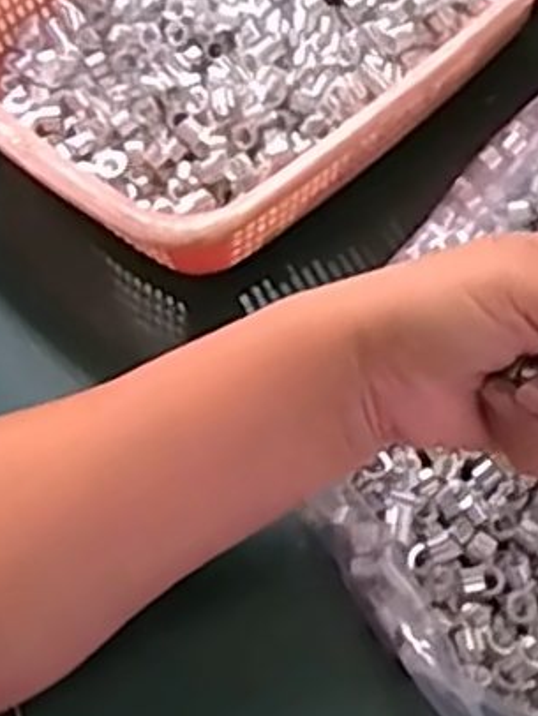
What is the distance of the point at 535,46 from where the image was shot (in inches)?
21.87

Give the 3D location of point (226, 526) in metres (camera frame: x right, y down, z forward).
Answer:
(-0.015, 0.060, 0.407)

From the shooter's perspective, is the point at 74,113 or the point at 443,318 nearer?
the point at 443,318

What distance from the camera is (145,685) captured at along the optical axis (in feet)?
1.420

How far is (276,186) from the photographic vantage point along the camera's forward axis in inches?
17.52

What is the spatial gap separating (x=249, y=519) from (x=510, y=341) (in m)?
0.117

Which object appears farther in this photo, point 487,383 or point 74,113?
point 74,113

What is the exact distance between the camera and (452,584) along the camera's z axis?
0.428m

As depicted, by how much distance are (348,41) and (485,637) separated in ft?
0.913

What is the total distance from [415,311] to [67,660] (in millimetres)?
179

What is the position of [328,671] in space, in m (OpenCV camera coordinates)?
(0.023, 0.118, 0.434)

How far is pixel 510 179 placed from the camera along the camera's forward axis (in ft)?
1.642

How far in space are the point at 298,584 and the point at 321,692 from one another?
4.2 cm

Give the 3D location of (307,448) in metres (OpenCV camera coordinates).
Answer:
(0.014, 0.031, 0.395)

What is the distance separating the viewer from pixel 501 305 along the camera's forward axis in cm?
34.8

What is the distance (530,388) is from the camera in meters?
0.361

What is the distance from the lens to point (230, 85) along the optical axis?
51.1 centimetres

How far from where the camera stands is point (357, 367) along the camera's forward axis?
1.246 ft

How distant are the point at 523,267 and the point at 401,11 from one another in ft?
0.703

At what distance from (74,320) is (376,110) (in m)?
0.164
